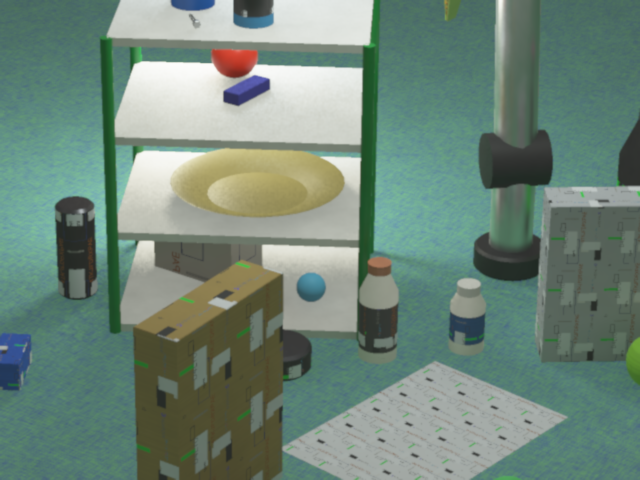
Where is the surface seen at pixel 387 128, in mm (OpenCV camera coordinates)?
(108, -179, 3517)

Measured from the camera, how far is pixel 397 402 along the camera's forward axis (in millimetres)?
2720

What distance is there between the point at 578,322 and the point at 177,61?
3.971ft

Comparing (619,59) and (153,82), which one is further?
(619,59)

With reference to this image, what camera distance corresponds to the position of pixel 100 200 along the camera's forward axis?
3253 mm

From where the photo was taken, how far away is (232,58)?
2.914 m

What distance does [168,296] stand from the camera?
9.674 ft

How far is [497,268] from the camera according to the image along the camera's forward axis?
302.0 centimetres

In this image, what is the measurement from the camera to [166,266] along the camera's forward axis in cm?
301.7

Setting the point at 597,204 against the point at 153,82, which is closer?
the point at 597,204

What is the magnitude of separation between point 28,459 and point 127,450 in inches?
4.62

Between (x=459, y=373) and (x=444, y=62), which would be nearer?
(x=459, y=373)

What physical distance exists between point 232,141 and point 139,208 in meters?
0.200

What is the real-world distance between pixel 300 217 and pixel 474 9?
1273 millimetres

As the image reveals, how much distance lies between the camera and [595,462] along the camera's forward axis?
259.7cm

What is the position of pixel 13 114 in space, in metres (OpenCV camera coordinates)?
(-0.497, -0.204, 3.551)

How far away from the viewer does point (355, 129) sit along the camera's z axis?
9.163ft

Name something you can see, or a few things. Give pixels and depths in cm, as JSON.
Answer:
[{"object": "plate", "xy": [257, 182], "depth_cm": 295.6}, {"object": "ball", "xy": [311, 287], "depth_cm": 291.4}]
